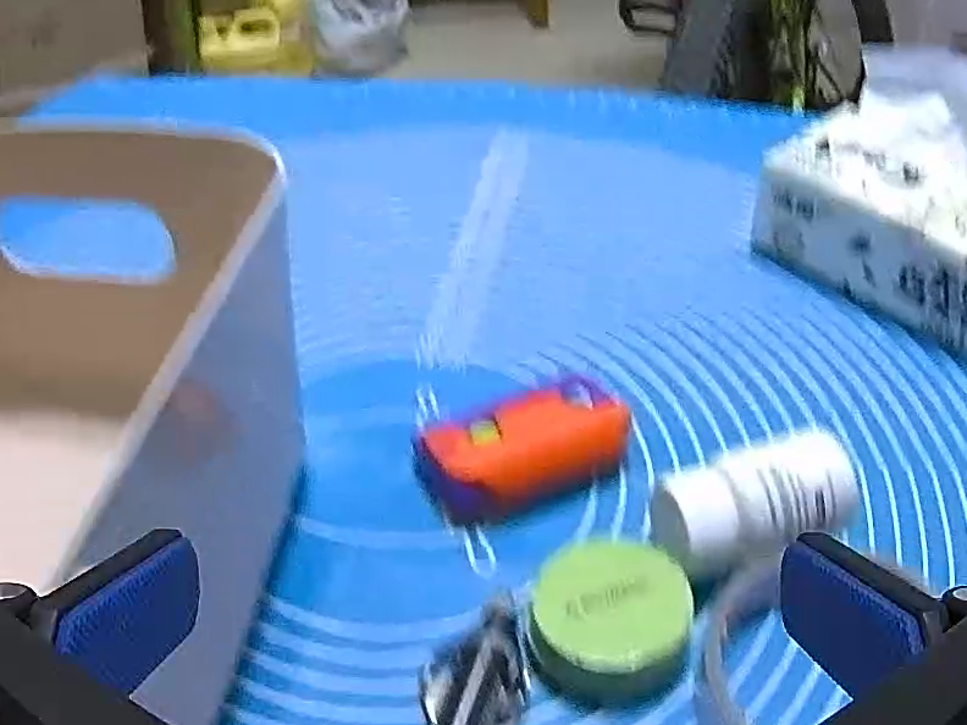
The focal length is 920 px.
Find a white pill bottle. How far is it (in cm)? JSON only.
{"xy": [760, 505], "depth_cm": 26.5}
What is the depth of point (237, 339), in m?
0.219
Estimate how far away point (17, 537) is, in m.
0.290
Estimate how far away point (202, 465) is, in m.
0.204
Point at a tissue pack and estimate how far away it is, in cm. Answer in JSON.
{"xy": [912, 231], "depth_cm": 36.3}
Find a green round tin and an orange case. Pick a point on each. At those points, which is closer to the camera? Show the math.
Green round tin: pixel (613, 615), depth ≈ 25.2 cm
Orange case: pixel (524, 444), depth ≈ 30.7 cm
Comparison: 25.2 < 30.7
Closer to the camera: green round tin
